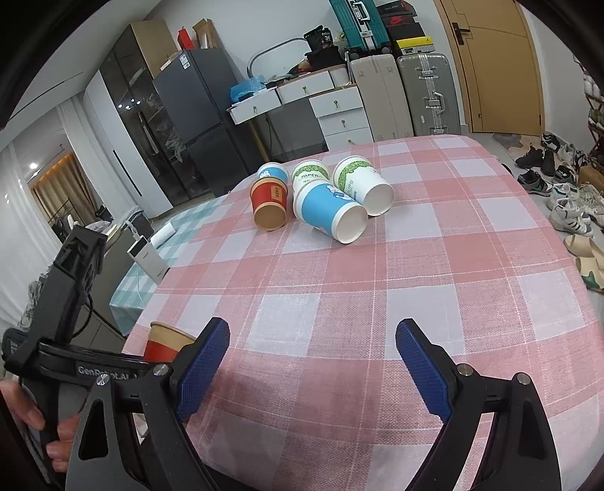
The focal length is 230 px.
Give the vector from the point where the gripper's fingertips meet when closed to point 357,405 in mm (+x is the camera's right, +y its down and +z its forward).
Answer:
(38, 89, 40)

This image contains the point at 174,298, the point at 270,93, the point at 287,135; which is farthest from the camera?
the point at 287,135

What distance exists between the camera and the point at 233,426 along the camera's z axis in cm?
18.0

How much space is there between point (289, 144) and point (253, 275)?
2.593 meters

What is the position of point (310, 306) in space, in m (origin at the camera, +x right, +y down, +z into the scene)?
(-0.001, 0.054, 0.268)

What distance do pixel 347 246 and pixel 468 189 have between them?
0.249m

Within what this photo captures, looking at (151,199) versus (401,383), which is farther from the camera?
(151,199)

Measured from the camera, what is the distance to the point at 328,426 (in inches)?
6.36

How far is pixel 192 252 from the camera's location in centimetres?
47.7

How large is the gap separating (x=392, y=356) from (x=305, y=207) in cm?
23.5

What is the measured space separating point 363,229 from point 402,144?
0.406 m

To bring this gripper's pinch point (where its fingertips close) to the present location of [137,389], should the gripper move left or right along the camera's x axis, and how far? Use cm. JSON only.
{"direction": "left", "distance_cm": 6.3}

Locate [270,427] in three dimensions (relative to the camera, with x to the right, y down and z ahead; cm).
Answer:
(-3.9, 15.6, 17.3)

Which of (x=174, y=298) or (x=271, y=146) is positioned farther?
(x=271, y=146)

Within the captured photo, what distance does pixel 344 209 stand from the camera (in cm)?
29.5

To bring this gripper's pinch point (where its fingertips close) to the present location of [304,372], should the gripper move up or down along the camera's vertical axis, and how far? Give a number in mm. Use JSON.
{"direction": "down", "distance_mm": 74}

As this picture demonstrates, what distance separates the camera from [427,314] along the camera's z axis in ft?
0.685

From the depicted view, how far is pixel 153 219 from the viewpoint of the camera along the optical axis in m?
3.594

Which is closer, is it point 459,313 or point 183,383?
point 183,383

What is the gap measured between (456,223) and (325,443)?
1.031ft

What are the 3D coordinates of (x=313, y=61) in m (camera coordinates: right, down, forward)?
(0.018, -1.590, 1.344)

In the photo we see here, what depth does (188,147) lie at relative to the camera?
224.9 centimetres

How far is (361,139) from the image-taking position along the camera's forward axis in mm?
1732

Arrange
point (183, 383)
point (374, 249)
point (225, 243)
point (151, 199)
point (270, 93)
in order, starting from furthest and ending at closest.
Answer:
point (151, 199), point (270, 93), point (225, 243), point (374, 249), point (183, 383)

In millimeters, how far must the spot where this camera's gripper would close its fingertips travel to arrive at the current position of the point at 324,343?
109

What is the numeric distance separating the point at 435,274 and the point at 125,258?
5.086 ft

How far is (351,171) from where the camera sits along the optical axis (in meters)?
0.351
